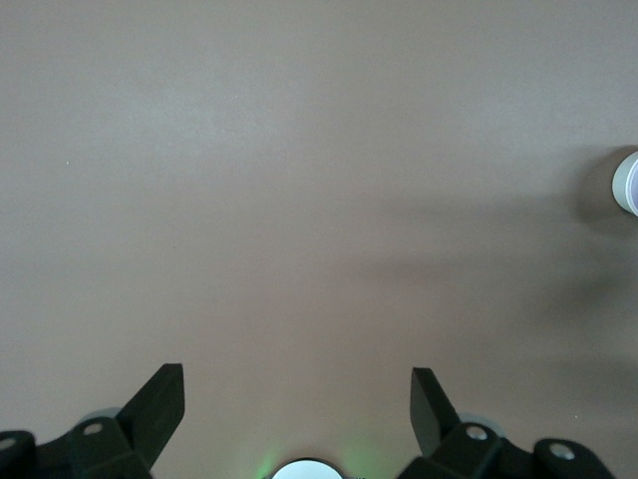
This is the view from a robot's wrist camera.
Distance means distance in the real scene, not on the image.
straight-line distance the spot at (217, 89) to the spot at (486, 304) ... 543 mm
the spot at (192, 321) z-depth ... 644 mm
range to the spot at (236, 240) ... 616 mm
